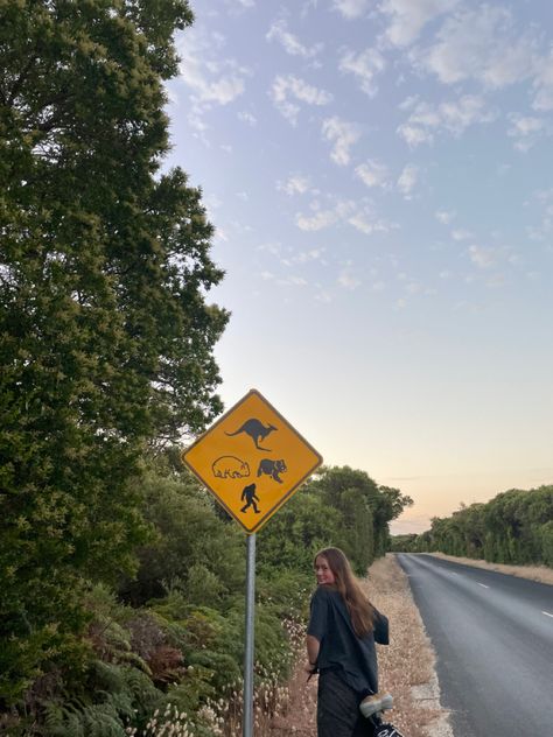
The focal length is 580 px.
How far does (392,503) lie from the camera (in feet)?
202

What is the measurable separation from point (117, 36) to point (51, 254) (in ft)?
11.1

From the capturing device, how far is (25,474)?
5.50 m

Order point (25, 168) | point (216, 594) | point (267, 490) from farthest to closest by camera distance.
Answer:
1. point (216, 594)
2. point (25, 168)
3. point (267, 490)

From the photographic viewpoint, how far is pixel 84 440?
239 inches

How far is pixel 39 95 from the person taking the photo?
7.74m

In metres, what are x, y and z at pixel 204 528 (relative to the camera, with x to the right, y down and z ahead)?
(-1.53, 3.42, 12.45)

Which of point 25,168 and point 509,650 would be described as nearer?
point 25,168

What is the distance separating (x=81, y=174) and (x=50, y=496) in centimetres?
467

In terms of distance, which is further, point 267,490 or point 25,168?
point 25,168

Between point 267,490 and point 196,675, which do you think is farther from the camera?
point 196,675

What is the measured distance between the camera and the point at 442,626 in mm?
15484

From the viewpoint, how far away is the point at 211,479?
5254 mm

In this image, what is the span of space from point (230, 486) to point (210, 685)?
3173 mm

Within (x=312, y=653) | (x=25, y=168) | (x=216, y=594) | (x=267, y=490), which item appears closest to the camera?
(x=312, y=653)

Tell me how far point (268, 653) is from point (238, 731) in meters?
1.91

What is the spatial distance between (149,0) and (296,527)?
47.5ft

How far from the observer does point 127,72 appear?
789 centimetres

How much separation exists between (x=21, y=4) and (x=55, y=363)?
417 cm

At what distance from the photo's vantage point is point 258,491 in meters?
5.32

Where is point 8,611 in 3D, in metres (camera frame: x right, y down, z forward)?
(-2.34, 2.13, 5.11)

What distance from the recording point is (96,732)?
4906 millimetres

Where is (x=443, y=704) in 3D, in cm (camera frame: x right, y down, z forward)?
(241, 485, 841)
